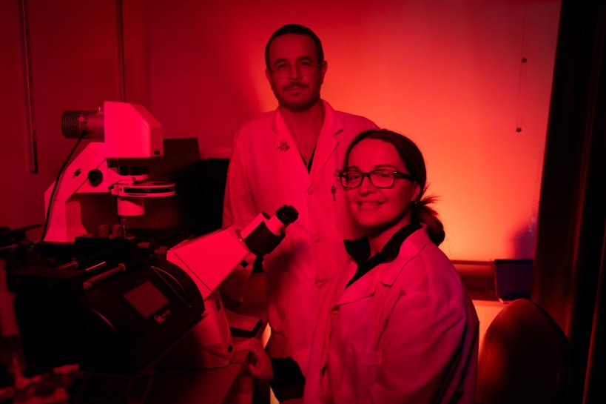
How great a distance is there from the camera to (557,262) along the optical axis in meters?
1.97

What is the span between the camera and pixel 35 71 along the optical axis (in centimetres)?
156

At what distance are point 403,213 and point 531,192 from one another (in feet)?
5.32

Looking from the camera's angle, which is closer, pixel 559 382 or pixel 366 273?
pixel 559 382

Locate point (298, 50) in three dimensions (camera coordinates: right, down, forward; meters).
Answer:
(-0.02, -0.62, 1.75)

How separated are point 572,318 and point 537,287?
0.72 ft

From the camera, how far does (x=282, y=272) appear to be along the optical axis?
5.93ft

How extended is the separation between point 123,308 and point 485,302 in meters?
2.01

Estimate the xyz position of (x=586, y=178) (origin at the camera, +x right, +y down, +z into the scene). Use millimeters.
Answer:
(1195, -100, 1793)

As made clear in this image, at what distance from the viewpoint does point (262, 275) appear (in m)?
2.32

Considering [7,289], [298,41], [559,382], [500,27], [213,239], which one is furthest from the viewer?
[500,27]

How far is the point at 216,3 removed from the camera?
2.50 m

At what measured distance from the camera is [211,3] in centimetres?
250

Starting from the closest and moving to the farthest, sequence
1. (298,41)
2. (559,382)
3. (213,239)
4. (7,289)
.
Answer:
(7,289) < (559,382) < (213,239) < (298,41)

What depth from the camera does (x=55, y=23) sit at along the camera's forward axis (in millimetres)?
1688

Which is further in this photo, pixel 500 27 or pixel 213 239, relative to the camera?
pixel 500 27

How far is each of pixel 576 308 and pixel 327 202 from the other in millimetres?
1173

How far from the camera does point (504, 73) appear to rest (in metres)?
2.40

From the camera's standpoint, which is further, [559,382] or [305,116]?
[305,116]

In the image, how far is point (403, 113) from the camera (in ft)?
8.16

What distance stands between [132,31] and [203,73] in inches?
17.4

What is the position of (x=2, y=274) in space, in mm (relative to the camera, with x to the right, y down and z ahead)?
(-490, 118, 695)

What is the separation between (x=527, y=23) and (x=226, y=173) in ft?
6.06
